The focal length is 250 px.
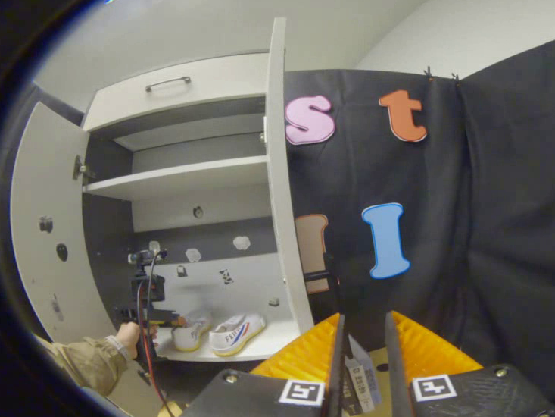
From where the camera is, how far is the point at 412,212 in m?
0.726

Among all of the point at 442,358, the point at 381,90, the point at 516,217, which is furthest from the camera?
the point at 381,90

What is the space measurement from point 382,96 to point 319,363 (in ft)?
3.407

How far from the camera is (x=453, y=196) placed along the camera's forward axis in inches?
26.44

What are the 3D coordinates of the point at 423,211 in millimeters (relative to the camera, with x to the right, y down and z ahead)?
(492, 12, 716)

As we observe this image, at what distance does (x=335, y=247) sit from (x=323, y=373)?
709 mm

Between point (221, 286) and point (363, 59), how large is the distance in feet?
9.250

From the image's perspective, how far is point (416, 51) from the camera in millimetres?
1230

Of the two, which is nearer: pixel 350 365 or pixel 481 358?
pixel 350 365

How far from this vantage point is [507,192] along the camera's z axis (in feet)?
1.712

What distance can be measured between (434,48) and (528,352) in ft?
6.452

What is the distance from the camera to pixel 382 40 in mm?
1747

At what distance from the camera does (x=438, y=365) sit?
6.4cm

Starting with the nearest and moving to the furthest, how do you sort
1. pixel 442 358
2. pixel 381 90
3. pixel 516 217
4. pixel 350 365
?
1. pixel 442 358
2. pixel 350 365
3. pixel 516 217
4. pixel 381 90

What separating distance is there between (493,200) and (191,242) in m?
1.012

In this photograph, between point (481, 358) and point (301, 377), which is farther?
point (481, 358)

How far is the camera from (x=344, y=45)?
1979 millimetres

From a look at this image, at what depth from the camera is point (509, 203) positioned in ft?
1.675

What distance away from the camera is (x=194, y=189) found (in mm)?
692

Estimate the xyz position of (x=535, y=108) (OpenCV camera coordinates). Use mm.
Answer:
(812, -423, 391)

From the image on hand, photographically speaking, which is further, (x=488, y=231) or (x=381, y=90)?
(x=381, y=90)

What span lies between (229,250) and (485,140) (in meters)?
1.016

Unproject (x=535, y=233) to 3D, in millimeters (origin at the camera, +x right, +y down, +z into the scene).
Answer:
(723, 83, 394)
